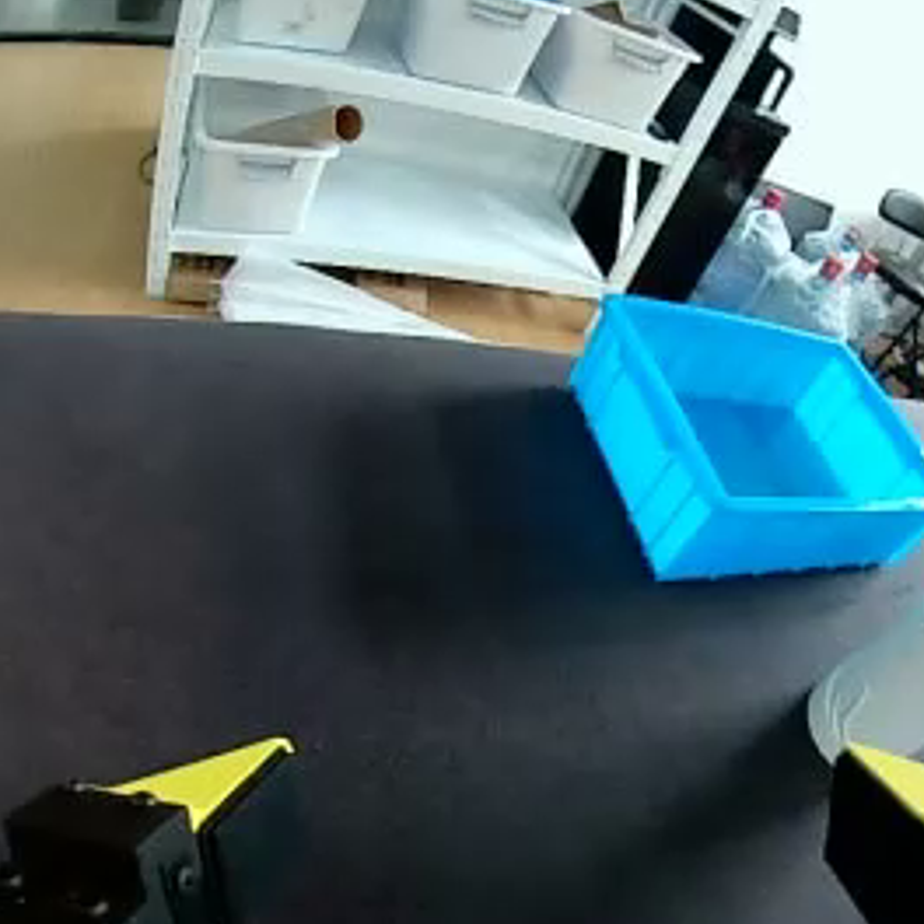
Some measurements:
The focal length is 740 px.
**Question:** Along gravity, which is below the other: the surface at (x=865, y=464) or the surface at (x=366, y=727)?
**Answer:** It's the surface at (x=366, y=727).

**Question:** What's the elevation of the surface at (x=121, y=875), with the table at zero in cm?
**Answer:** It's 19.6 cm up.

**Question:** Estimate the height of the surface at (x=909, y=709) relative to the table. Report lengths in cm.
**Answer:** It's 5.6 cm up.

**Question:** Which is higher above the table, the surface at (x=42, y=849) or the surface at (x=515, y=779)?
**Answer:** It's the surface at (x=42, y=849).

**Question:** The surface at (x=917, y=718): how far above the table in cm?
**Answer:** It's 5.5 cm up.

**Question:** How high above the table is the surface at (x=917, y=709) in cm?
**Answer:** Its height is 6.0 cm.

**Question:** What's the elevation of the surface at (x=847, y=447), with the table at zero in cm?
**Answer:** It's 2.7 cm up.

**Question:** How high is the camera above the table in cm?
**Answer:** It's 27.6 cm up.

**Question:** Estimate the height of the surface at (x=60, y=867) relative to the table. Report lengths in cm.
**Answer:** Its height is 19.1 cm.

